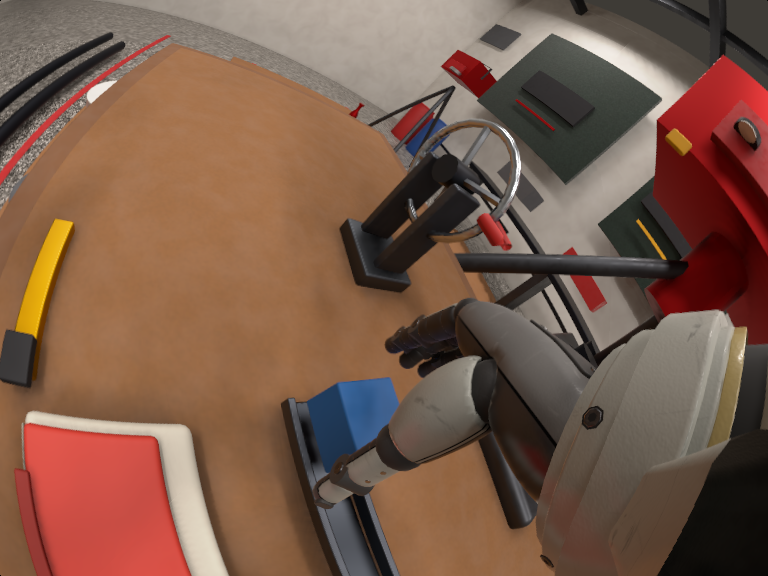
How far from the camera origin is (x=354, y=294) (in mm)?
407

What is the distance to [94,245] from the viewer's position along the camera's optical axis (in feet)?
0.60

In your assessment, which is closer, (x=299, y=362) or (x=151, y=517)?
(x=151, y=517)

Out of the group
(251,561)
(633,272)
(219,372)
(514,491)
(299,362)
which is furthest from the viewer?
(633,272)

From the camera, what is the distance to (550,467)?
3.8 centimetres

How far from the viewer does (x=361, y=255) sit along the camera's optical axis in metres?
0.42

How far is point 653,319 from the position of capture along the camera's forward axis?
0.80 metres

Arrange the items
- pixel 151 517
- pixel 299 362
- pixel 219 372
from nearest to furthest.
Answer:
pixel 151 517
pixel 219 372
pixel 299 362

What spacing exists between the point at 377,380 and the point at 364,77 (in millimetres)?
6716

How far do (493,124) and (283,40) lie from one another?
6.07 m

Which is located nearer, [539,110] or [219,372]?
[219,372]

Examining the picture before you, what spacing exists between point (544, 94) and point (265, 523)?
16.584ft

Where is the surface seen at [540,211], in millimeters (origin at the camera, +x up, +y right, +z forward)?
(1100, 2251, 3641)

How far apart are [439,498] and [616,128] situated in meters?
4.38

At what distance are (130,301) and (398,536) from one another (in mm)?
353

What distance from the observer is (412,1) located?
369.5cm

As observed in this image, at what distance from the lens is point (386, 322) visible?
41.7cm

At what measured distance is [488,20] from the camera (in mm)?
4208

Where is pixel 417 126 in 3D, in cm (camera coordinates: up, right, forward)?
(198.7, 41.2, 316.1)

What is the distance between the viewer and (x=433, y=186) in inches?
16.45

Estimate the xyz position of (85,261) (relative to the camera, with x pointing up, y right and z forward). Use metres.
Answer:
(0.025, -0.286, 0.170)

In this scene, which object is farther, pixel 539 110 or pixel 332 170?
pixel 539 110

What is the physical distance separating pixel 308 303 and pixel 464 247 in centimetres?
334.2
